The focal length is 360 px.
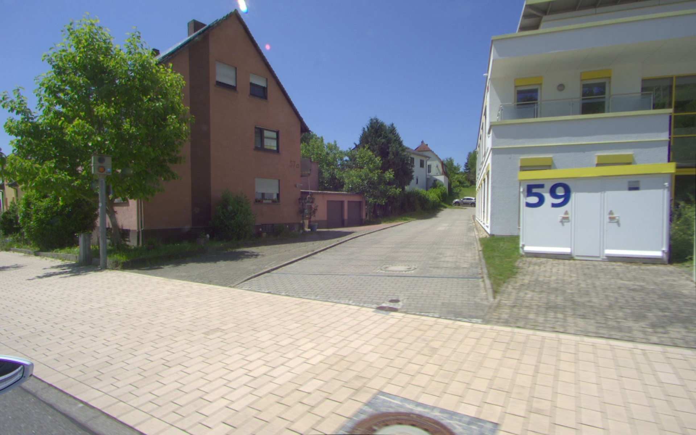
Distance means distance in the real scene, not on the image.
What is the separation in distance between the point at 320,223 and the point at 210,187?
1169cm

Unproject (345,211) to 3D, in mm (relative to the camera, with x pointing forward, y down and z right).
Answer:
(30276, -1074, -265)

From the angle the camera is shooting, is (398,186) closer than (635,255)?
No

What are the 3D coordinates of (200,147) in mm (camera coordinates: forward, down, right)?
(16845, -3484, -7003)

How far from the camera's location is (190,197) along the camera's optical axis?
650 inches

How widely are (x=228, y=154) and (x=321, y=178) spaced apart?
60.7ft

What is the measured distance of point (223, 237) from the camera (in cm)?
1668

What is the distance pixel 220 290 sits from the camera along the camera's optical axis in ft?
23.5

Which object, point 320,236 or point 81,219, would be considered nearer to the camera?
point 81,219

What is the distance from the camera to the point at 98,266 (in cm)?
1104

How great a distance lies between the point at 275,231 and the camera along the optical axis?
19612 millimetres

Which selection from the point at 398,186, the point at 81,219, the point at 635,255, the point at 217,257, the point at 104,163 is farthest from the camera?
the point at 398,186

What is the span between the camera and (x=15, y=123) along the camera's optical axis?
11191mm

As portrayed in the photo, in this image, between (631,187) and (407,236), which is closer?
(631,187)

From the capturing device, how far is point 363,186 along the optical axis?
3244 centimetres

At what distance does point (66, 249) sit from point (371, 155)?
23175 millimetres

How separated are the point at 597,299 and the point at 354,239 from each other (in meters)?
10.2

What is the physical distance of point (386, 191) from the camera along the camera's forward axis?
3168 cm

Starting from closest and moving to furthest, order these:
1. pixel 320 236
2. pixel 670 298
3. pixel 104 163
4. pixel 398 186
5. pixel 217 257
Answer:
pixel 670 298, pixel 104 163, pixel 217 257, pixel 320 236, pixel 398 186

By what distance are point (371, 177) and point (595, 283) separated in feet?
83.4

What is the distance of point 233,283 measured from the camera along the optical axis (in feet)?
25.3

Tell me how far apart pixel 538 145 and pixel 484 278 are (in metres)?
8.53

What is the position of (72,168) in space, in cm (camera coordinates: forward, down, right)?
(1269, -191, -984)
